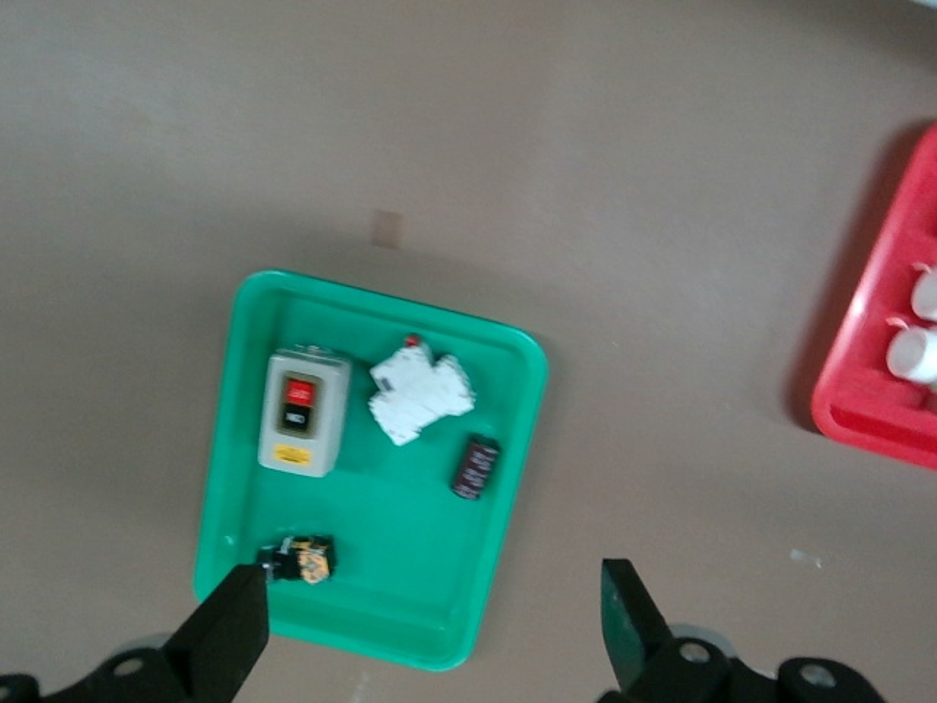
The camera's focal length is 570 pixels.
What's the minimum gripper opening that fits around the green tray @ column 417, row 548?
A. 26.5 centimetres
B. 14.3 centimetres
A
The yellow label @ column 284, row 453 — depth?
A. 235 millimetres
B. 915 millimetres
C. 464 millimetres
C
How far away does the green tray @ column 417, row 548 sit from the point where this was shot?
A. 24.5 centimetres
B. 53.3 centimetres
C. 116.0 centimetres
B
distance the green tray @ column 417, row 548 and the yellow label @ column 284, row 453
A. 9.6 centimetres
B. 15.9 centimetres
B
